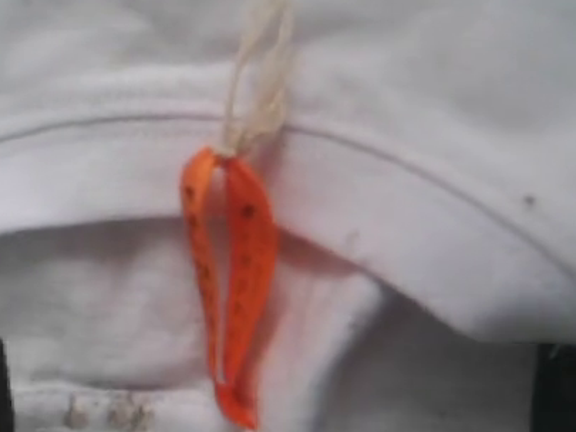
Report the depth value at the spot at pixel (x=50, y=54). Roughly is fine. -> 5 in from the camera.
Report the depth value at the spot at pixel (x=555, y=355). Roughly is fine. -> 4 in from the camera.
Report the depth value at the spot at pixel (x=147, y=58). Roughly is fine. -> 5 in from the camera.
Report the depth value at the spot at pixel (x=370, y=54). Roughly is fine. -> 4 in from the camera.
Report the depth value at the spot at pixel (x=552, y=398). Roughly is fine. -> 5 in from the camera.
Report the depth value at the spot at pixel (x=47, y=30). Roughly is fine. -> 5 in from the camera.
